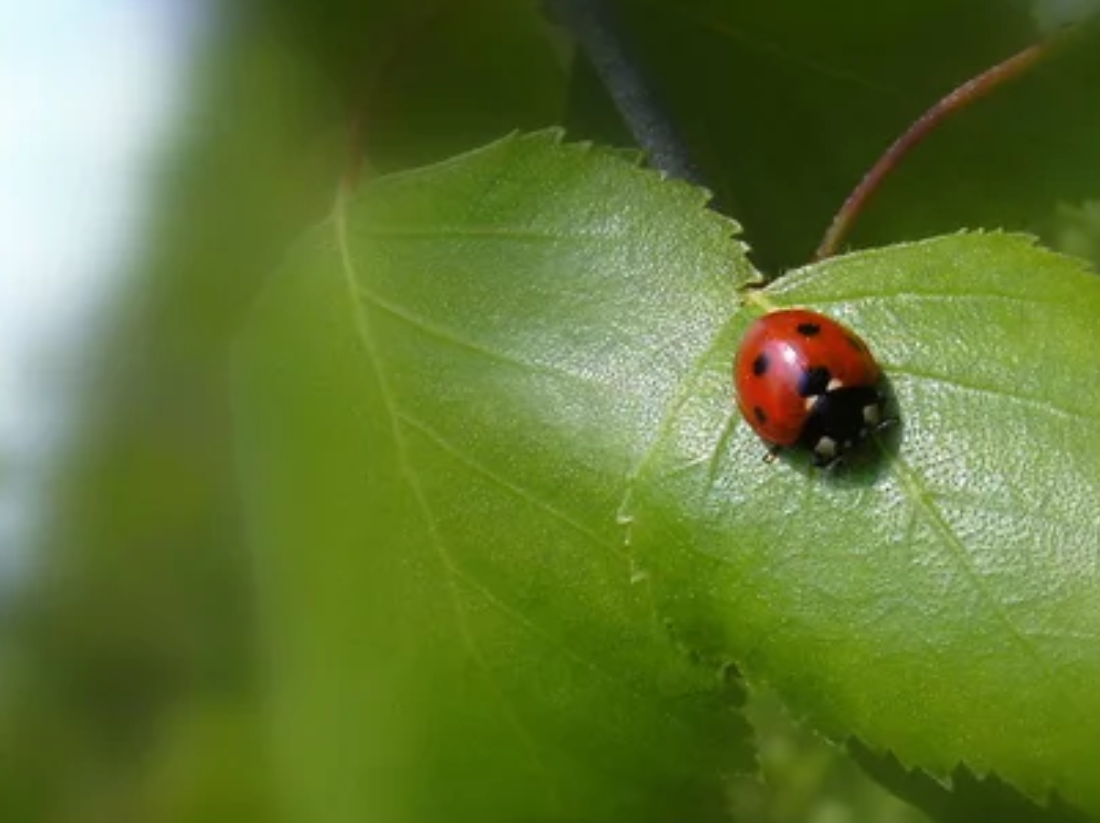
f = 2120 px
(1) Tell me how wide the leaf stem at column 925, row 133 is.
Solution: roughly 0.001 m
(2) Roughly how far is the leaf stem at column 925, row 133 from the ladybug red shell at column 807, row 385 in the actual scene?
Solution: roughly 0.027 m
(3) Roughly how long would you say the leaf stem at column 925, row 133 is?
Solution: roughly 0.016 m
